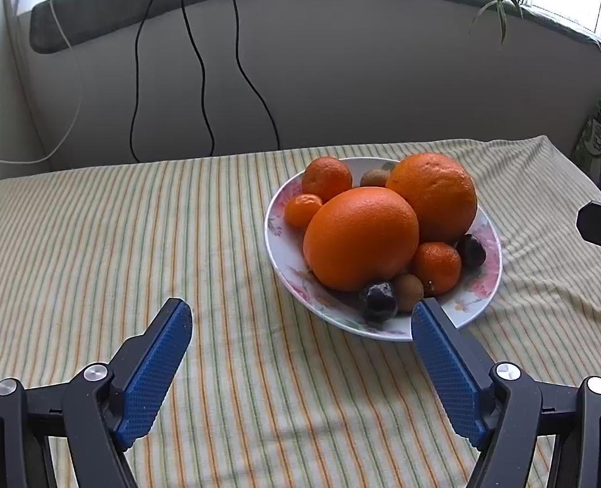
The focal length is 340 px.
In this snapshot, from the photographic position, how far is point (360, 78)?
483 millimetres

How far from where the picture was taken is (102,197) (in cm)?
30.3

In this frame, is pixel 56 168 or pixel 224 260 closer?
pixel 224 260

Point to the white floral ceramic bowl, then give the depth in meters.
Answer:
[481,287], 0.214 meters

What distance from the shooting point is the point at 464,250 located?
0.746 feet

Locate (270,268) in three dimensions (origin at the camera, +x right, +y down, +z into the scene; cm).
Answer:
(-2.3, 1.9, 25.7)

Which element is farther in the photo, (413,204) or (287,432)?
(413,204)

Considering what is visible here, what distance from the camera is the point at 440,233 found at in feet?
0.758

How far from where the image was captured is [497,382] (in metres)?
0.067

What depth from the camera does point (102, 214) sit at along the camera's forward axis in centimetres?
28.7

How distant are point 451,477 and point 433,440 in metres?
0.028

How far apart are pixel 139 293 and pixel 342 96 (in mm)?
425

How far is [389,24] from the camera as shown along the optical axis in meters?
0.423

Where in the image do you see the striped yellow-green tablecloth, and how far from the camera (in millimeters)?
(97, 264), 247 millimeters

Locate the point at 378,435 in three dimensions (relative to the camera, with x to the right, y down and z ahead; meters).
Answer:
(0.044, 0.111, 0.171)

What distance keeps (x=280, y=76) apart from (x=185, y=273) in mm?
346

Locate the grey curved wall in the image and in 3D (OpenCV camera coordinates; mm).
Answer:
(364,64), at (99, -273, 466)

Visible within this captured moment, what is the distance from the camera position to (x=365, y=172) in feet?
0.982

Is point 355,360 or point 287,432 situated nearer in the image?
point 287,432

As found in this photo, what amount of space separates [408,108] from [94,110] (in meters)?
0.516
